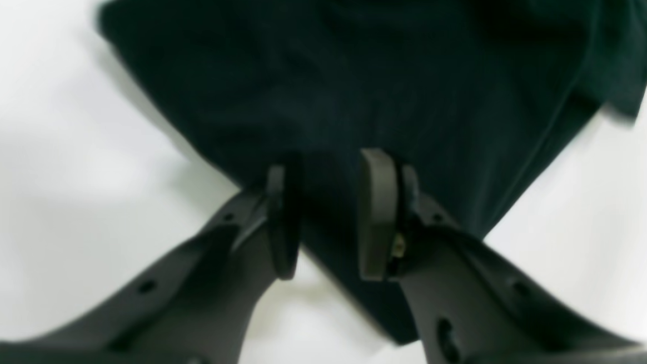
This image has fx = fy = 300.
the surface at (18,192) depth estimate: 13.6 cm.
depth at the surface at (18,293): 13.5 cm.
the surface at (70,200) distance from viewpoint: 13.8 cm.
est. distance the surface at (18,192) to the surface at (18,293): 4.4 cm.
estimated depth of the surface at (117,125): 14.0 cm.
depth at the surface at (210,170): 14.3 cm.
the surface at (43,178) camera range: 13.7 cm.
the surface at (42,203) depth: 13.7 cm.
